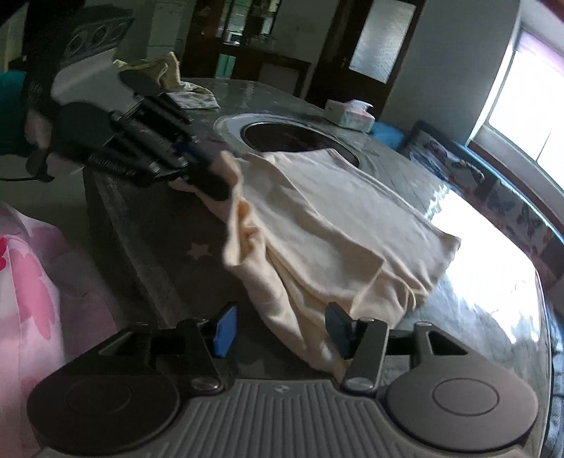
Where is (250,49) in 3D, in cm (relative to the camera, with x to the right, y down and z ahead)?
(-36.6, -219.5, 234.2)

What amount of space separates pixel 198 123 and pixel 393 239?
0.381 meters

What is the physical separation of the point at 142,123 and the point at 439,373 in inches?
10.21

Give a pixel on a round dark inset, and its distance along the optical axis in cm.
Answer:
(293, 137), 49.2 cm

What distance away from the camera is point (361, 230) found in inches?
11.54

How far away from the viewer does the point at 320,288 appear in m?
0.201

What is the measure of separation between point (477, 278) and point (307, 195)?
11.09 inches

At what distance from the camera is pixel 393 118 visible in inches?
75.91

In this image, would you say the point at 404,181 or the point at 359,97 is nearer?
the point at 404,181

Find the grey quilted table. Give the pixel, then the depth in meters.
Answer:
[494,317], 0.252 meters

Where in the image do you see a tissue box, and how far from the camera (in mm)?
(351, 115), 639 mm

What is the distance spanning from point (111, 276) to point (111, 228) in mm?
57

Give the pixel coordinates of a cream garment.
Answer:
(335,218)

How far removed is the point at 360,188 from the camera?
38.2 centimetres

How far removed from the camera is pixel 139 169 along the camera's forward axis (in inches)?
5.86

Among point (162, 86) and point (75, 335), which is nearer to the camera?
point (75, 335)

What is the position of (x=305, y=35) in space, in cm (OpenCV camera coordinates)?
(24.3, -227.0, 217.4)

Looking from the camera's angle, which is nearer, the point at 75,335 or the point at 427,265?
the point at 75,335

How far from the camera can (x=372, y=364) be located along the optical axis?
0.064 metres

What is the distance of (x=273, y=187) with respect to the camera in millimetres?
282

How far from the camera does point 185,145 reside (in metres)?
0.192

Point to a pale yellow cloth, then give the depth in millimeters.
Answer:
[166,74], 497 millimeters
